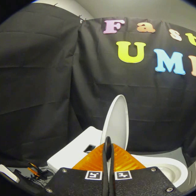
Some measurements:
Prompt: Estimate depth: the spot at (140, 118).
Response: about 982 millimeters

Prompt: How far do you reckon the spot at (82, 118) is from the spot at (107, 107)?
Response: about 373 millimeters

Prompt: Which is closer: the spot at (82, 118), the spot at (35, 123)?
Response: the spot at (35, 123)

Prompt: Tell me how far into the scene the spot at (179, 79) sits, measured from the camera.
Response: about 794 millimeters

